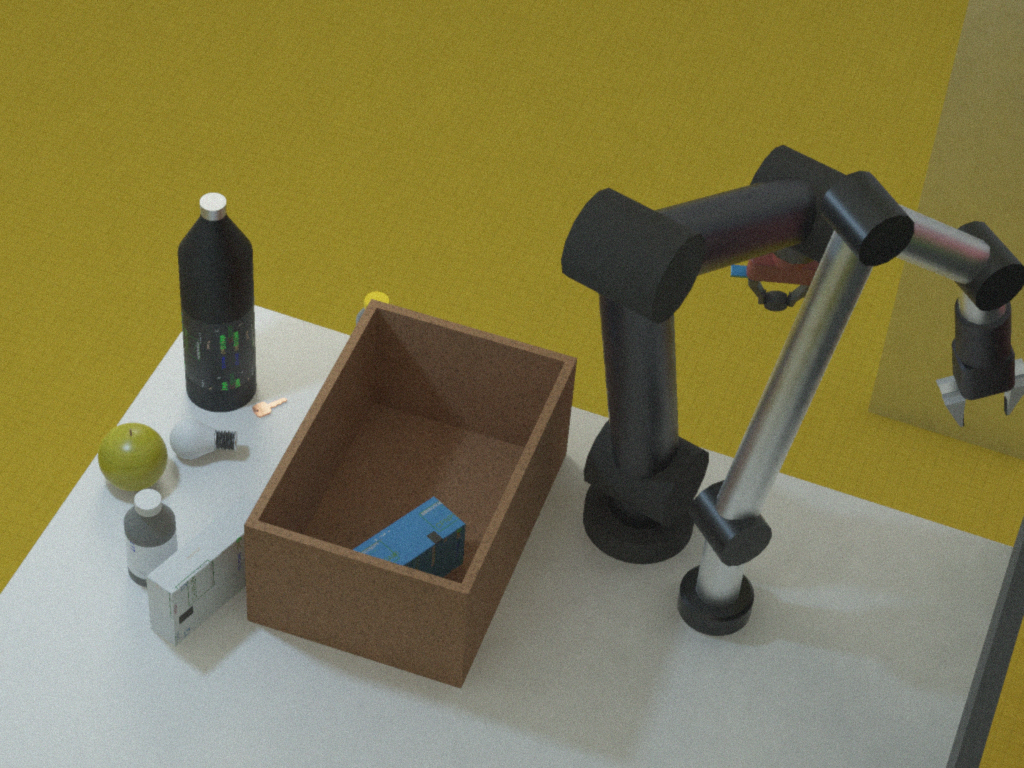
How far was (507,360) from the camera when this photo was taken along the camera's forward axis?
280.9cm

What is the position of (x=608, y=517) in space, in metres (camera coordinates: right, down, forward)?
(0.114, 0.158, 2.794)

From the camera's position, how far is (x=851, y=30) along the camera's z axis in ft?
16.26

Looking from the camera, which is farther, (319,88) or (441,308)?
(319,88)

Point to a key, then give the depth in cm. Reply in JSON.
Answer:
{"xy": [266, 408], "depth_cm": 292.4}

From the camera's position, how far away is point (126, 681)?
8.642ft

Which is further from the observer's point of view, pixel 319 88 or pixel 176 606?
pixel 319 88

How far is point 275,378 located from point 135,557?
365 mm

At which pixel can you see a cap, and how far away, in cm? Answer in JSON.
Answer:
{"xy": [776, 301], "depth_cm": 287.6}

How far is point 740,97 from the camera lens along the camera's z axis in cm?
478.4

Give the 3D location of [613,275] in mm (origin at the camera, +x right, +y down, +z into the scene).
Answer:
(101, -108, 2362)

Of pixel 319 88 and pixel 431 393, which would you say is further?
pixel 319 88

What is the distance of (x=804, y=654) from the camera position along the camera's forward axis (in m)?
2.71

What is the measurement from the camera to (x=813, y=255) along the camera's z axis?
2635mm

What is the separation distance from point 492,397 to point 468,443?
3.02 inches

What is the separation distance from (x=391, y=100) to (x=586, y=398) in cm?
87.6

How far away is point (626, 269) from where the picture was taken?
2.35 m

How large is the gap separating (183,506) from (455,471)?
330 mm

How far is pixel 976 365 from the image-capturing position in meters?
2.61
